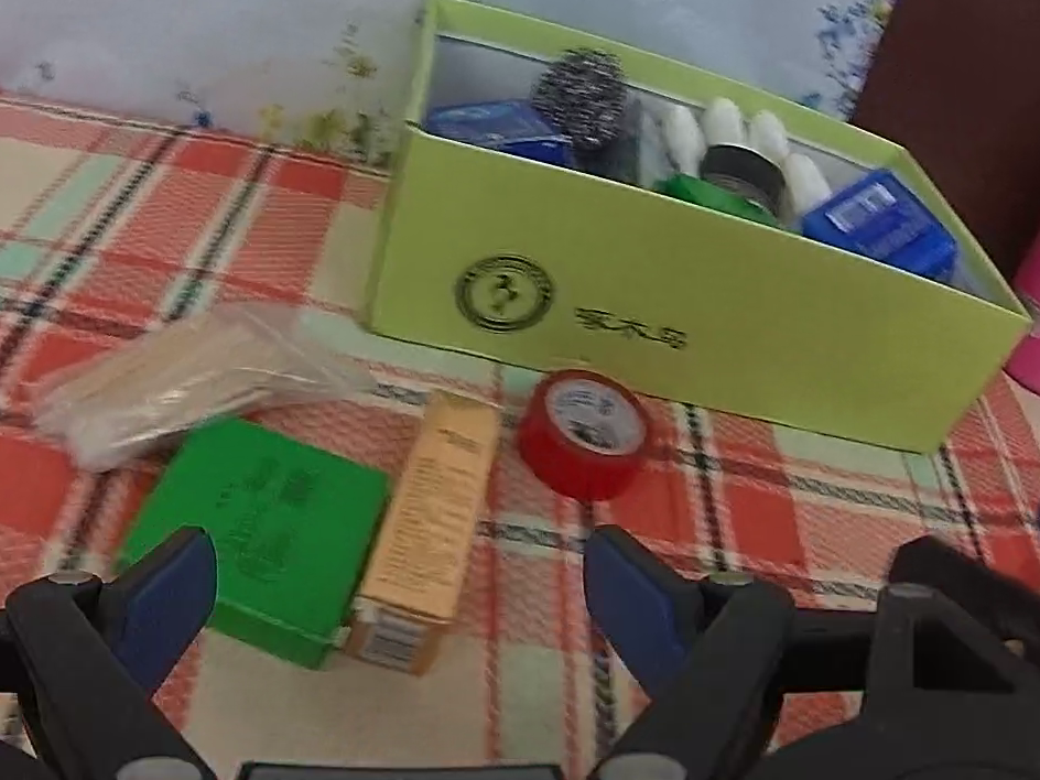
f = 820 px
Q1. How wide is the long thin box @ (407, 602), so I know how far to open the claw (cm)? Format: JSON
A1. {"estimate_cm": 2.4}

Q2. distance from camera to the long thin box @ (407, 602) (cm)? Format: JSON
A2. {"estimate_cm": 19.7}

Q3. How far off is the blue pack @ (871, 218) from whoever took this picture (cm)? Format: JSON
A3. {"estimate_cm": 31.1}

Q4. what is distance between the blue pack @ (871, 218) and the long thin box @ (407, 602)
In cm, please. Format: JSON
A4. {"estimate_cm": 26.1}

